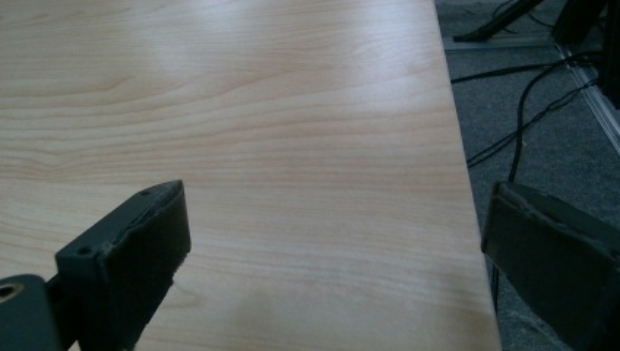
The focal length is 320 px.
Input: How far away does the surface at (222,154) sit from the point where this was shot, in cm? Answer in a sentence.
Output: The surface at (222,154) sits 15.9 centimetres from the camera.
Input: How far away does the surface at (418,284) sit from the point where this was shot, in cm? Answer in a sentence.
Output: The surface at (418,284) sits 11.1 centimetres from the camera.
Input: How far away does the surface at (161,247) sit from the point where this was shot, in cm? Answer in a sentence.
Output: The surface at (161,247) sits 7.6 centimetres from the camera.
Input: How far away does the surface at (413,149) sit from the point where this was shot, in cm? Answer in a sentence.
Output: The surface at (413,149) sits 14.6 centimetres from the camera.
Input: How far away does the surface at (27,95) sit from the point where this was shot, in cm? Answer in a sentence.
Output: The surface at (27,95) sits 21.3 centimetres from the camera.
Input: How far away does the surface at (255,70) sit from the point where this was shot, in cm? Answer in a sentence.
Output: The surface at (255,70) sits 19.7 centimetres from the camera.
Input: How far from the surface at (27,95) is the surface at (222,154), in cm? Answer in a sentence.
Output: The surface at (222,154) and the surface at (27,95) sit about 16.3 centimetres from each other.
